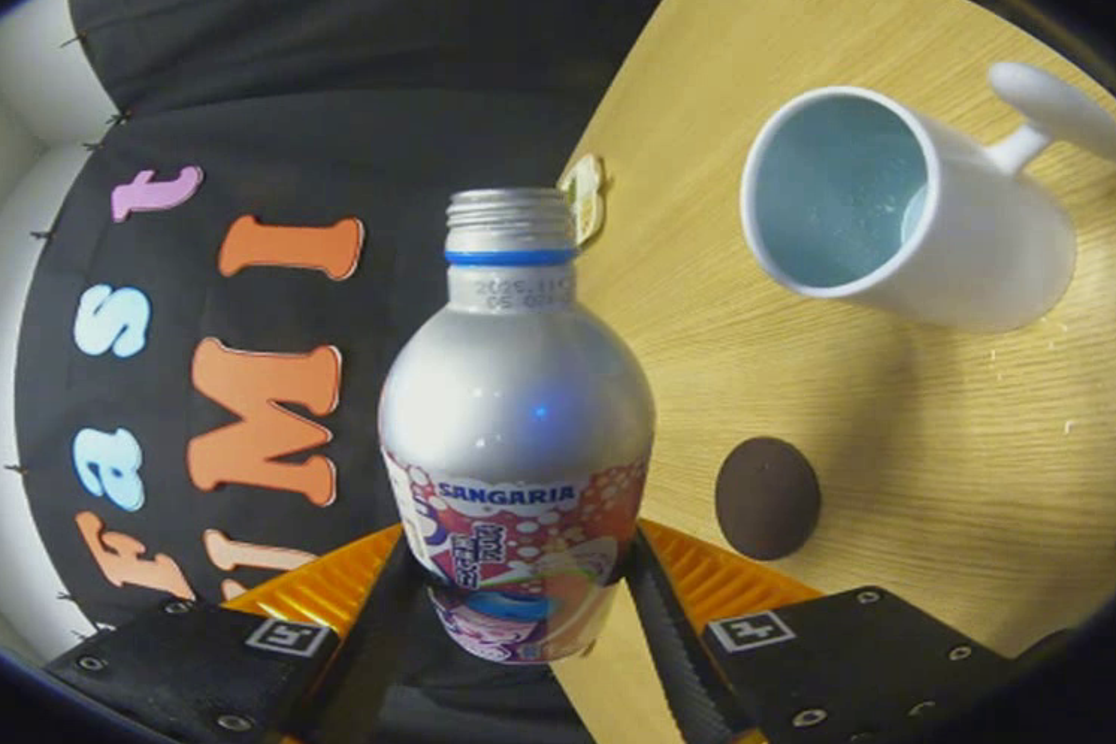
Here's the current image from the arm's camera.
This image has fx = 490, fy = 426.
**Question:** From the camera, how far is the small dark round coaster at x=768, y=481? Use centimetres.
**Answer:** around 20.8 cm

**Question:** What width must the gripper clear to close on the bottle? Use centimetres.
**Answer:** around 5.9 cm

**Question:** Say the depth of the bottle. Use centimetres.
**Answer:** around 9.1 cm

